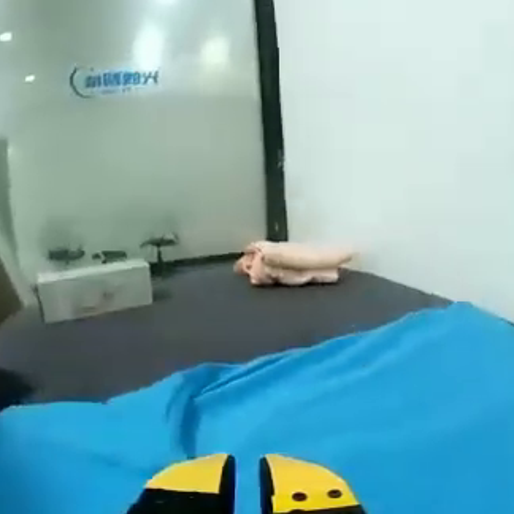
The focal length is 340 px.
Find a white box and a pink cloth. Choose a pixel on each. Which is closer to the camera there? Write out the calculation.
White box: at (95, 289), depth ≈ 47.3 cm
Pink cloth: at (294, 262), depth ≈ 57.6 cm
Compare the depths: 47.3 < 57.6
Closer: white box
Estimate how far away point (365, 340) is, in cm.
33.0
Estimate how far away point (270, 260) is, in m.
0.579
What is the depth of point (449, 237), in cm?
45.9
